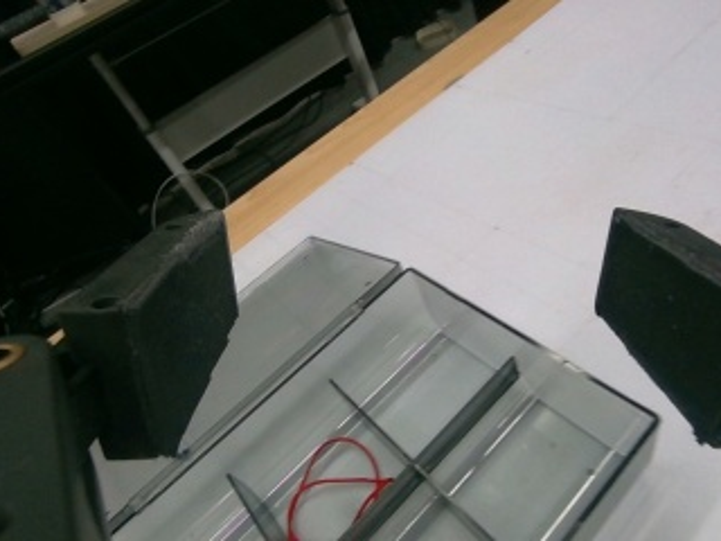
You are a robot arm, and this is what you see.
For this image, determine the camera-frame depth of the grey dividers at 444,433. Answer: Approximately 21.2 centimetres
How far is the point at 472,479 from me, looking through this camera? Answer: Approximately 20.0 centimetres
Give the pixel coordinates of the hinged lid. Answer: 287,305
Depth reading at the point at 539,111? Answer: Approximately 33.8 centimetres
